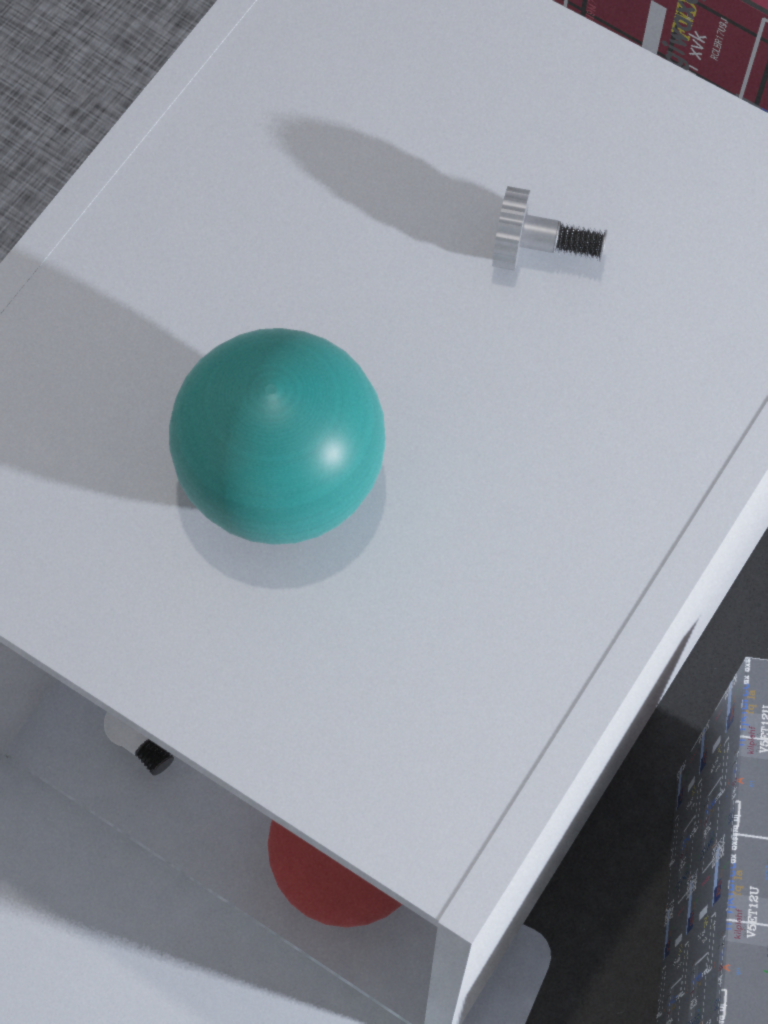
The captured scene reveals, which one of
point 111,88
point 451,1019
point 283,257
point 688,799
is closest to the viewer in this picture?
point 283,257

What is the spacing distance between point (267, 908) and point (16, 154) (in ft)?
3.994

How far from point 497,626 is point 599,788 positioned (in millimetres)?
245

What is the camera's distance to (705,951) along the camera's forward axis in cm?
75.3

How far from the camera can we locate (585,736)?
606 millimetres

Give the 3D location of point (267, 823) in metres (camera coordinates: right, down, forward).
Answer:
(-0.057, 0.151, 0.906)

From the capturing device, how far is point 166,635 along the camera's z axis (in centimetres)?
62.0

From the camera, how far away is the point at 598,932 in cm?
89.9

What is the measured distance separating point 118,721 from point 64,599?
288 mm

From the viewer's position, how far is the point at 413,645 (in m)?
0.618

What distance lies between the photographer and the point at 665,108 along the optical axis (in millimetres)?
696

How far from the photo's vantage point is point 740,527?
2.276 feet

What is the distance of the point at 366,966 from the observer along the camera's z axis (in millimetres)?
881

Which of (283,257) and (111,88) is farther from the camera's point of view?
(111,88)

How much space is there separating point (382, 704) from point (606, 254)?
18.6cm

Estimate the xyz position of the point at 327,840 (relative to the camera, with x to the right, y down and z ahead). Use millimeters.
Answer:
(-18, 105, 594)

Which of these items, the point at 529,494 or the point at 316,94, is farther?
the point at 316,94

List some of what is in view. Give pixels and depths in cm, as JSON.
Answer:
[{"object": "bolt", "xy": [538, 233], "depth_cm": 65.4}]
